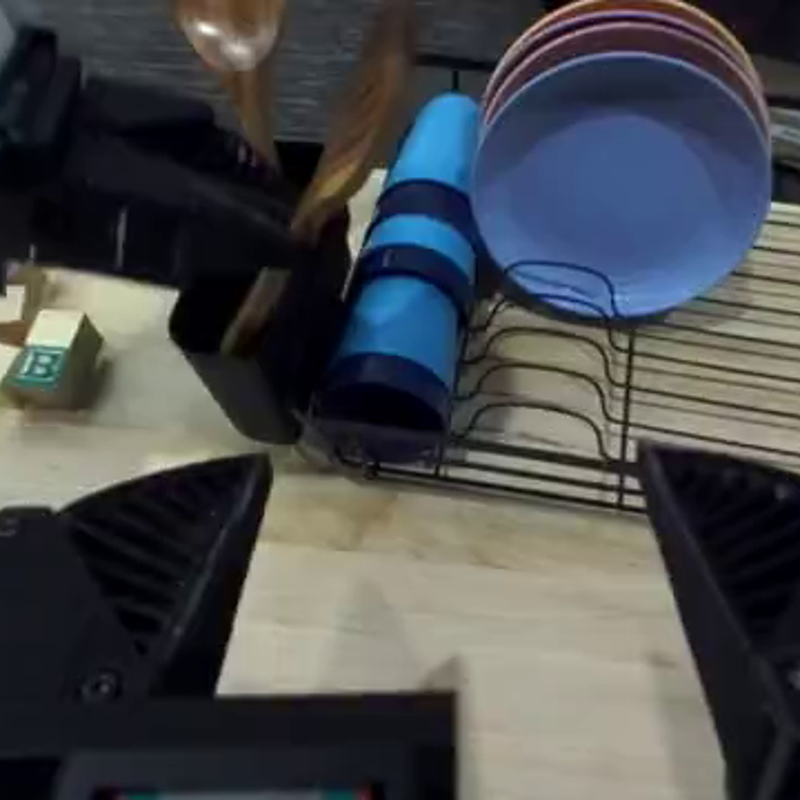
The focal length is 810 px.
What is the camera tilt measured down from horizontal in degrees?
About 59 degrees
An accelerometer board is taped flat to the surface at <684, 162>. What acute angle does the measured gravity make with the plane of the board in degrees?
About 15 degrees
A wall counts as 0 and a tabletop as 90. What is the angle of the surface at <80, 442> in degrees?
About 90 degrees
